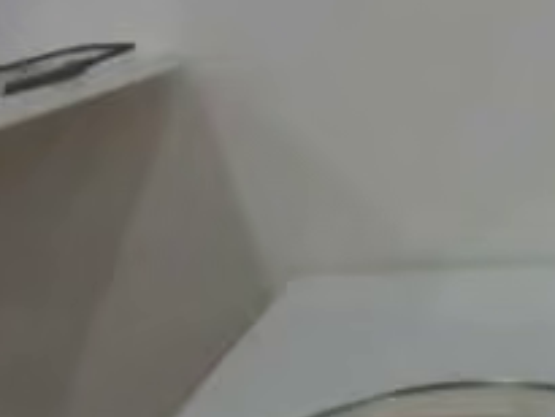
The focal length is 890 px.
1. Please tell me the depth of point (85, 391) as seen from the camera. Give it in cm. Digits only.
94.6
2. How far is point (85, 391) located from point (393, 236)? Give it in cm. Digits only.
37.1
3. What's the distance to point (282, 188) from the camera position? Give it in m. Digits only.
0.808
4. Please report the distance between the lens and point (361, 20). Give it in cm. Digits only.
74.4
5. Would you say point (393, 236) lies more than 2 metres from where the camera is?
No.
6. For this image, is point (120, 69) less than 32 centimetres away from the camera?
No.
